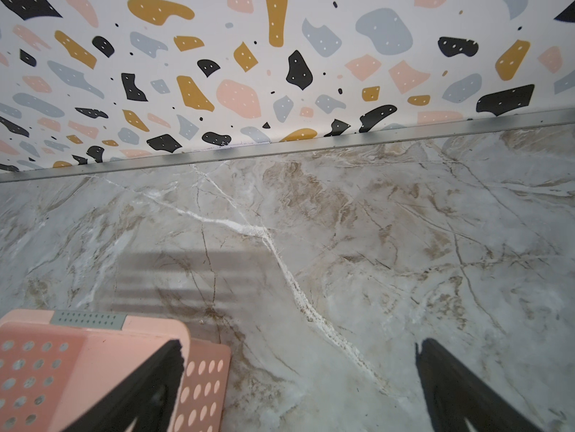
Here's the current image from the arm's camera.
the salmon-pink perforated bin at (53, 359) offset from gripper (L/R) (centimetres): left 25.3
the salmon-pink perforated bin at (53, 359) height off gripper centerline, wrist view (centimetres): down 15.0
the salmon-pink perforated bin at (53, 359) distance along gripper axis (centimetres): 10.0
